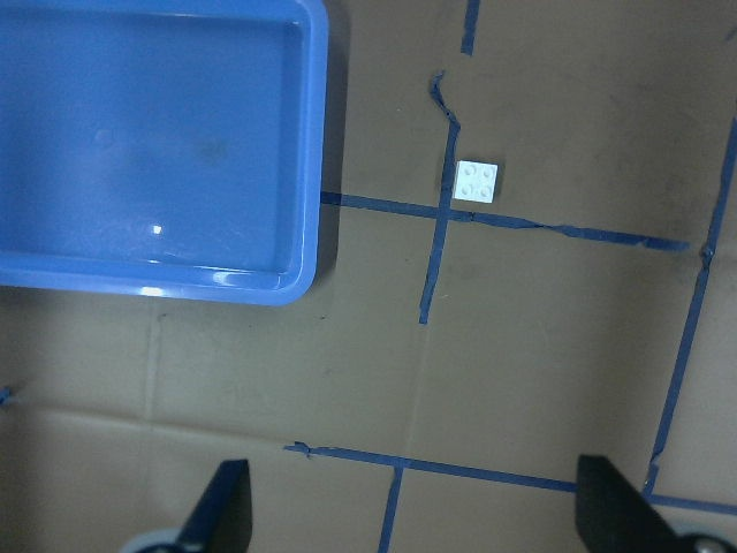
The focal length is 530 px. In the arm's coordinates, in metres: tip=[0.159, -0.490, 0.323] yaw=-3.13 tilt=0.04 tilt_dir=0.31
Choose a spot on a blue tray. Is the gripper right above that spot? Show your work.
Blue tray: at (162, 120)
Where the gripper would land: (397, 302)
Offset right in the picture: about -0.206 m
Offset up in the picture: about 0.165 m
Picture right, in the arm's axes = (cos(yaw), sin(yaw)) = (cos(-3.13), sin(-3.13)) = (-1.000, -0.012)
Picture up, in the arm's axes = (-sin(yaw), cos(yaw)) = (0.012, -1.000)
Move = offset right * picture right + offset up * picture up = -0.206 * (-1.000, -0.012) + 0.165 * (0.012, -1.000) = (0.208, -0.163) m
Goal = tip + move = (0.159, -0.490) + (0.208, -0.163) = (0.367, -0.653) m
Length of the move = sqrt(0.208^2 + (-0.163)^2) = 0.264 m
Lined up (within 0.02 m)? 0.264 >= 0.02, so no
